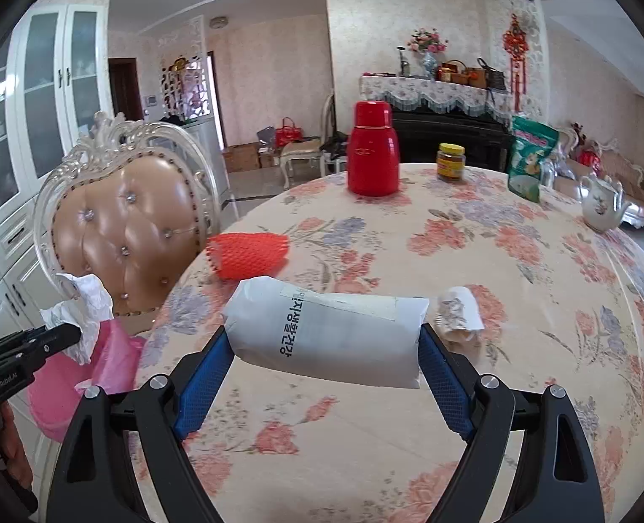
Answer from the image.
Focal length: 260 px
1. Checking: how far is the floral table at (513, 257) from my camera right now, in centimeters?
around 38.4 centimeters
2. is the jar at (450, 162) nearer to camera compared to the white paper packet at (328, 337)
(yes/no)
no
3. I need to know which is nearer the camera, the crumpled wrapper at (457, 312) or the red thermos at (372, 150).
the crumpled wrapper
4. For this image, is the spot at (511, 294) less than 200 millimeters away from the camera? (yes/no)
no
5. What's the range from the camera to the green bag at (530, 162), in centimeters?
around 53.3 centimeters
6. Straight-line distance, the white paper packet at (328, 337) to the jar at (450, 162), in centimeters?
around 74.6 centimeters
